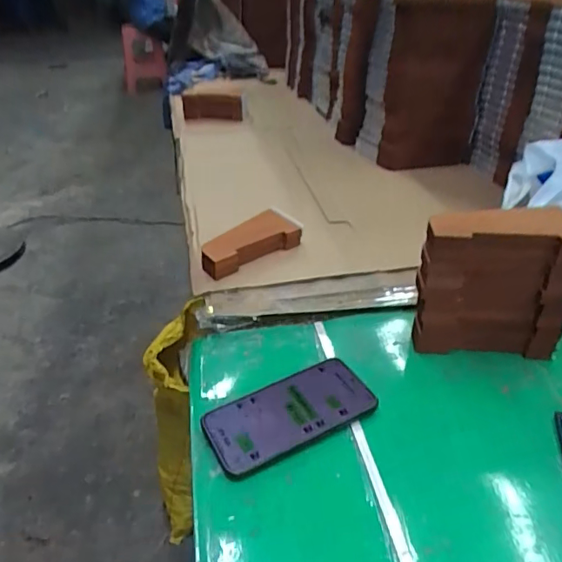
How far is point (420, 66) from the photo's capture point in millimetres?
838

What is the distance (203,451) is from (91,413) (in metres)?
0.95

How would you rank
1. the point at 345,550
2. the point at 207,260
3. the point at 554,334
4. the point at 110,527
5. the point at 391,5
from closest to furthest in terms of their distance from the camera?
the point at 345,550 → the point at 554,334 → the point at 207,260 → the point at 391,5 → the point at 110,527

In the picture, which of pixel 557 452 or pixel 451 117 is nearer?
pixel 557 452

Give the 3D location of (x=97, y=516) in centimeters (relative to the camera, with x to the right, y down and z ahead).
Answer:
(-41.6, 53.2, 110.9)

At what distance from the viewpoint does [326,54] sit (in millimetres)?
1294

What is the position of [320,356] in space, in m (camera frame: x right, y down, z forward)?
(0.045, 0.086, 0.558)

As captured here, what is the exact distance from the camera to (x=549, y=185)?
0.63 meters

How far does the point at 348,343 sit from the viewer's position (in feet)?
1.88

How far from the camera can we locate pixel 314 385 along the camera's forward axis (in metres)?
0.50

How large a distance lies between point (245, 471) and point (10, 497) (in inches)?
38.38

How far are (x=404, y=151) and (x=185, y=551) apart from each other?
962 millimetres

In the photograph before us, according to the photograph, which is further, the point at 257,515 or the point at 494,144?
the point at 494,144

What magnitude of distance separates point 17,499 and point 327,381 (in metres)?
0.98

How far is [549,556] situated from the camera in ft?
1.22

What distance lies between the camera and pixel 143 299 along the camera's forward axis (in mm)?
1687

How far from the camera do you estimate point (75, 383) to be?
1.44 metres

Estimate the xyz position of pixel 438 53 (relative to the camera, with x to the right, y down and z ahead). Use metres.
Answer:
(0.262, -0.378, 0.814)

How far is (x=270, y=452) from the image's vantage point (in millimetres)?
442

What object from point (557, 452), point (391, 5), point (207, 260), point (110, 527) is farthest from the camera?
point (110, 527)

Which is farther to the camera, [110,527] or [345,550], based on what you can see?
[110,527]

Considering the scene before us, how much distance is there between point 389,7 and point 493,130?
304mm

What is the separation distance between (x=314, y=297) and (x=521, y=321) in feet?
0.81
